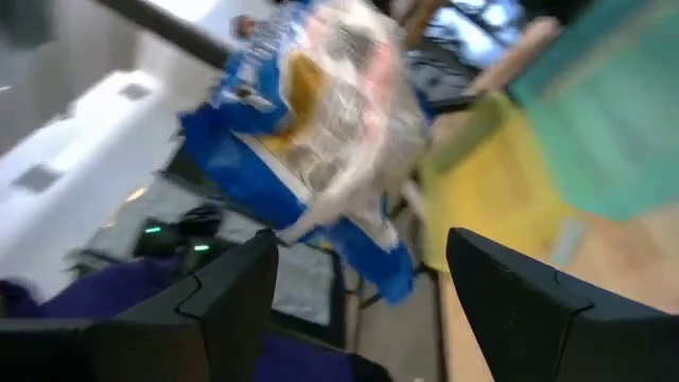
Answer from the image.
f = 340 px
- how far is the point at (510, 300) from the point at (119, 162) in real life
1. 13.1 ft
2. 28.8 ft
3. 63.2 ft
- 1. 13.1 ft
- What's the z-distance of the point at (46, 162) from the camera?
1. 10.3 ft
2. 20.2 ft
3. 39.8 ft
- 1. 10.3 ft
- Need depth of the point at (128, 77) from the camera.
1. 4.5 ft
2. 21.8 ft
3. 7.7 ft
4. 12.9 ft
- 4. 12.9 ft
